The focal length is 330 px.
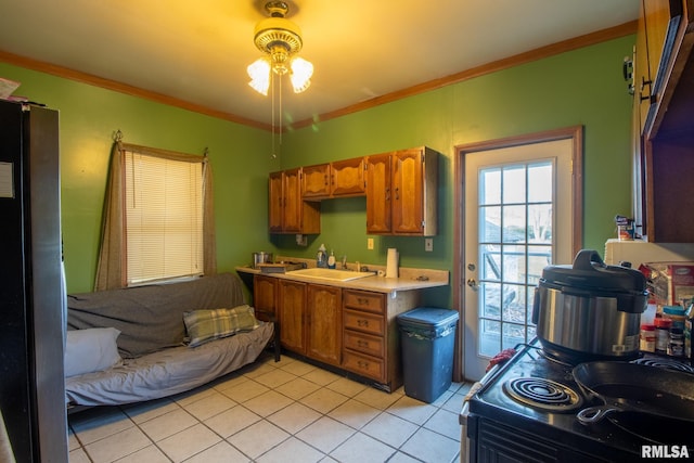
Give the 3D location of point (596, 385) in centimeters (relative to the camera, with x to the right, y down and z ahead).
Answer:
(78, 48, 104)

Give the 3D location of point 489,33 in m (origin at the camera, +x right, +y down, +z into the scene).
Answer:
(1.02, -1.41, 2.36)

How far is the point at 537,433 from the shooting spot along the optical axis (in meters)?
0.85

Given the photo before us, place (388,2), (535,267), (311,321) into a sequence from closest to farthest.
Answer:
(388,2)
(535,267)
(311,321)

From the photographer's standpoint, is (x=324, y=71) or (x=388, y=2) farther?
(x=324, y=71)

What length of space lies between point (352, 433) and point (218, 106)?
11.5 ft

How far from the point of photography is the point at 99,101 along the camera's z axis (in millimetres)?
3027

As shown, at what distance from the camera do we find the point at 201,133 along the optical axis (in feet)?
12.3

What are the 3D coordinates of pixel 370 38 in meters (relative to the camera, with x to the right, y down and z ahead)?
(0.17, -1.41, 2.41)

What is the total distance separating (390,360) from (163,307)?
7.07ft

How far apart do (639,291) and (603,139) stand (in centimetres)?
169

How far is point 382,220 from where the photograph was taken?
3170 mm

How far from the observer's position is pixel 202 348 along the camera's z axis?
2904mm

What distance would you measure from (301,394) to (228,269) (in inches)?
72.6

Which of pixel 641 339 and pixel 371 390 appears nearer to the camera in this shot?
pixel 641 339

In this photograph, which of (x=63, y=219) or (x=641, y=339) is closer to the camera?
(x=641, y=339)

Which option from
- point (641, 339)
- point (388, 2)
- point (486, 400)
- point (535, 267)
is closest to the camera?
point (486, 400)

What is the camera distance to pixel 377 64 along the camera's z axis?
9.18ft

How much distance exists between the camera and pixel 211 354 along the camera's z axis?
285 cm

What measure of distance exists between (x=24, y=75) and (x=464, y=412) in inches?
151

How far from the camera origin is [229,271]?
3990mm

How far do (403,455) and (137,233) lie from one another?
3.02 meters

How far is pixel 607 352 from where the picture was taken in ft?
3.76
